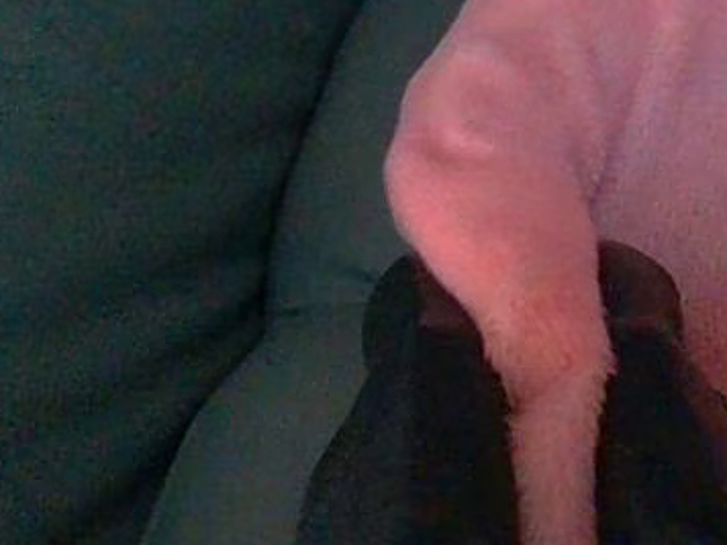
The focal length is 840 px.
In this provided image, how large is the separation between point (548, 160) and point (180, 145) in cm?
16.9

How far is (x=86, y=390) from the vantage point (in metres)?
0.203

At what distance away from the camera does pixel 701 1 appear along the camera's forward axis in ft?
0.373

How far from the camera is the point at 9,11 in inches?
8.62

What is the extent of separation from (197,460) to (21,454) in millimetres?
41

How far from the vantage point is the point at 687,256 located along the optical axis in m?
0.100

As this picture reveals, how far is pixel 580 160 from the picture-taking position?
4.03 inches

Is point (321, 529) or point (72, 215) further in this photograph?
point (72, 215)

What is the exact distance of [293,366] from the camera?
0.220 metres

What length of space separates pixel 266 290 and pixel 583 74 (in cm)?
16.7

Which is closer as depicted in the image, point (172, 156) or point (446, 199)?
point (446, 199)

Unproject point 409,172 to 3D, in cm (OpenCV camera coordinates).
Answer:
(0.5, -1.1, 9.2)

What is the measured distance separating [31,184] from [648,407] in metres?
0.176

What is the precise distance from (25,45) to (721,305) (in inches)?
7.32

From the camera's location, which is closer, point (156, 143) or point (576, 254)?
point (576, 254)

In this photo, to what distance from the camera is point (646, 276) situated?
0.076 m

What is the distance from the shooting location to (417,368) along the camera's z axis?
2.63 inches

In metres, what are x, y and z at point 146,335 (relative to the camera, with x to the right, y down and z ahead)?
(-0.054, 0.016, 0.219)

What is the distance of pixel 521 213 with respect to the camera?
3.18 inches

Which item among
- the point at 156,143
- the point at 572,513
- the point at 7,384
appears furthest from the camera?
the point at 156,143

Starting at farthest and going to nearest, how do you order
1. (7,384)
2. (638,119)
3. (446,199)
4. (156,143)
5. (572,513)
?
(156,143) > (7,384) > (638,119) > (446,199) > (572,513)

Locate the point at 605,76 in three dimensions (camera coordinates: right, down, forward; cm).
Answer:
(3.2, -2.6, 10.8)

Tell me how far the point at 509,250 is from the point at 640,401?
0.76 inches
